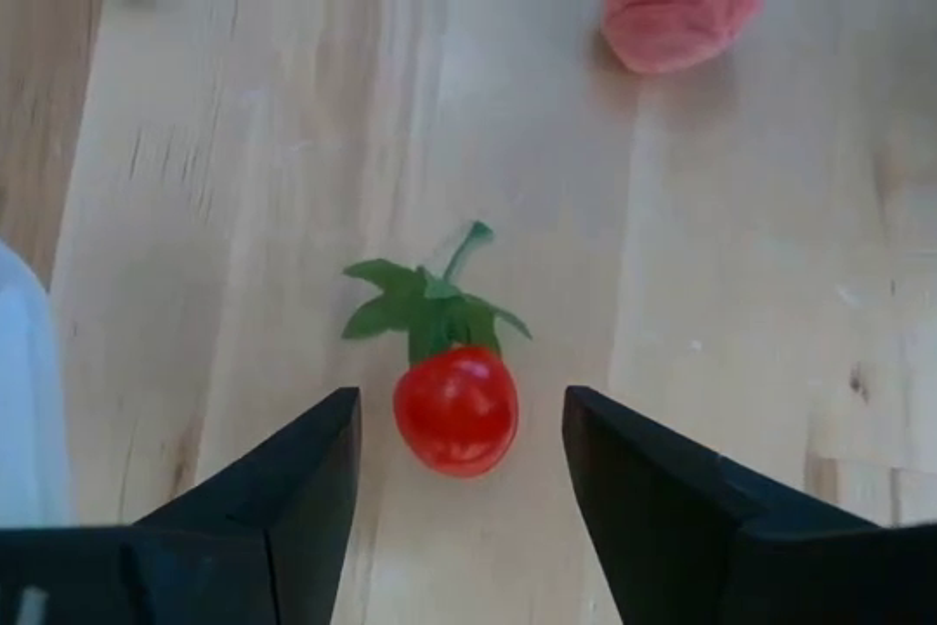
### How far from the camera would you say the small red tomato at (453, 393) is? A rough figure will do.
11 centimeters

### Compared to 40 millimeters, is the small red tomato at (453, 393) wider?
no

